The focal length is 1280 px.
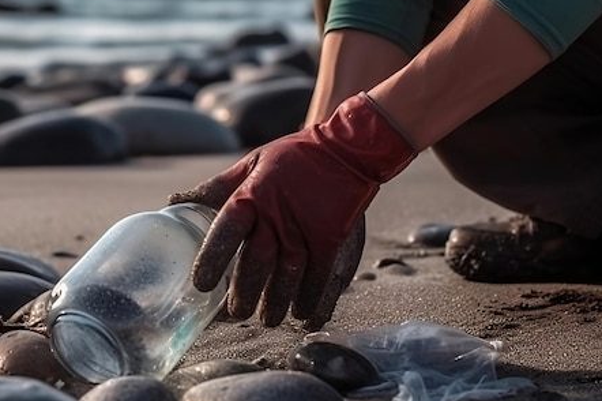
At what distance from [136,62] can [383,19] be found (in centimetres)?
1311

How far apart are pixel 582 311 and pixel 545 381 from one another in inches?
21.2

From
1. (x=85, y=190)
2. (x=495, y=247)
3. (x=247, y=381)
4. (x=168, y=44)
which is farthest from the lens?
(x=168, y=44)

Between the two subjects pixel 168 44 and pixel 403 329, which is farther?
pixel 168 44

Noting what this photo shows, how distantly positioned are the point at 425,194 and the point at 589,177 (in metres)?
1.49

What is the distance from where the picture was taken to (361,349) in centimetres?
221

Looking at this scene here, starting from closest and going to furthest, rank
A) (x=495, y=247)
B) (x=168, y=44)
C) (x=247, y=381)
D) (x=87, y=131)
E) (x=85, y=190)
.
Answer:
(x=247, y=381) → (x=495, y=247) → (x=85, y=190) → (x=87, y=131) → (x=168, y=44)

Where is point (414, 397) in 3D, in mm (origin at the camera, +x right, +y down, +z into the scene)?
(178, 307, 2005)

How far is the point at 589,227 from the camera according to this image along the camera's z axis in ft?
9.46

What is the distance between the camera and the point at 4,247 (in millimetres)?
3552

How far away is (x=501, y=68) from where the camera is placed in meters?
2.10

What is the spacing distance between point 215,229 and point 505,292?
3.40 feet

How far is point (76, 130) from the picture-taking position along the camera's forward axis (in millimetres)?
5821

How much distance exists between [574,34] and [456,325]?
696 mm

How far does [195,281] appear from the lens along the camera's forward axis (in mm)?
2007

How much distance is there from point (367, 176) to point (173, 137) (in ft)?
14.4

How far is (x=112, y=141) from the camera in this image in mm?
5895

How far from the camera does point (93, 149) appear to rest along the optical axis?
227 inches

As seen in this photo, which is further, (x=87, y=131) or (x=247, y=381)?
(x=87, y=131)

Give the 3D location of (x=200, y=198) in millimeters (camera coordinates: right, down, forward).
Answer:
(-169, -3, 2161)

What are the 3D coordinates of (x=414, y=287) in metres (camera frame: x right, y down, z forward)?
(0.26, 0.20, 2.93)

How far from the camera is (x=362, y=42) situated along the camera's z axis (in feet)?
8.85
